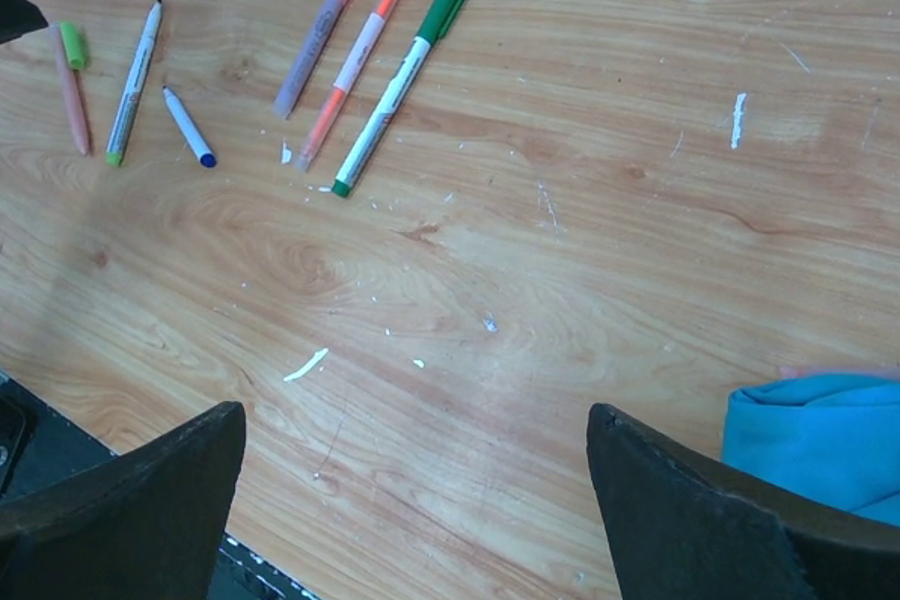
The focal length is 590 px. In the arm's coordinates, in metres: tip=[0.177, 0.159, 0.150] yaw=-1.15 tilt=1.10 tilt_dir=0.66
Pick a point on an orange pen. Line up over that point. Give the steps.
Orange pen: pixel (350, 68)
Going straight down, the gripper lands at: (530, 429)
Error right in the picture ≈ -0.100 m
Error up in the picture ≈ 0.212 m
Picture right, in the arm's axes = (cos(yaw), sin(yaw)) = (cos(-1.15), sin(-1.15)) = (0.408, -0.913)
Picture up, in the arm's axes = (-sin(yaw), cos(yaw)) = (0.913, 0.408)
Move = error right × picture right + error up × picture up = -0.100 × (0.408, -0.913) + 0.212 × (0.913, 0.408) = (0.153, 0.178) m
Target = tip + move = (0.177, 0.159) + (0.153, 0.178) = (0.330, 0.337) m
Distance to move = √(0.153² + 0.178²) = 0.235 m
Lined up already (within 0.02 m)? 0.235 ≥ 0.02, so no
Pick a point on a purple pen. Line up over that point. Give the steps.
Purple pen: pixel (314, 48)
Going straight down, the gripper lands at: (530, 429)
Error right in the picture ≈ -0.127 m
Error up in the picture ≈ 0.234 m
Picture right, in the arm's axes = (cos(yaw), sin(yaw)) = (cos(-1.15), sin(-1.15)) = (0.408, -0.913)
Picture up, in the arm's axes = (-sin(yaw), cos(yaw)) = (0.913, 0.408)
Move = error right × picture right + error up × picture up = -0.127 × (0.408, -0.913) + 0.234 × (0.913, 0.408) = (0.162, 0.211) m
Target = tip + move = (0.177, 0.159) + (0.162, 0.211) = (0.339, 0.370) m
Distance to move = √(0.162² + 0.211²) = 0.266 m
Lined up already (within 0.02 m)? 0.266 ≥ 0.02, so no
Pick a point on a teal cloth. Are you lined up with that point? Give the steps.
Teal cloth: pixel (823, 440)
Going straight down, the gripper lands at: (530, 429)
Error right in the picture ≈ 0.112 m
Error up in the picture ≈ -0.006 m
Picture right, in the arm's axes = (cos(yaw), sin(yaw)) = (cos(-1.15), sin(-1.15)) = (0.408, -0.913)
Picture up, in the arm's axes = (-sin(yaw), cos(yaw)) = (0.913, 0.408)
Move = error right × picture right + error up × picture up = 0.112 × (0.408, -0.913) + (-0.006) × (0.913, 0.408) = (0.040, -0.105) m
Target = tip + move = (0.177, 0.159) + (0.040, -0.105) = (0.217, 0.054) m
Distance to move = √(0.040² + (-0.105)²) = 0.112 m
Lined up (within 0.02 m)? 0.112 ≥ 0.02, so no
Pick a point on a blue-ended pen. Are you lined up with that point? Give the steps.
Blue-ended pen: pixel (187, 128)
Going straight down, the gripper lands at: (530, 429)
Error right in the picture ≈ -0.231 m
Error up in the picture ≈ 0.205 m
Picture right, in the arm's axes = (cos(yaw), sin(yaw)) = (cos(-1.15), sin(-1.15)) = (0.408, -0.913)
Picture up, in the arm's axes = (-sin(yaw), cos(yaw)) = (0.913, 0.408)
Move = error right × picture right + error up × picture up = -0.231 × (0.408, -0.913) + 0.205 × (0.913, 0.408) = (0.093, 0.295) m
Target = tip + move = (0.177, 0.159) + (0.093, 0.295) = (0.270, 0.454) m
Distance to move = √(0.093² + 0.295²) = 0.309 m
Lined up (within 0.02 m)? 0.309 ≥ 0.02, so no
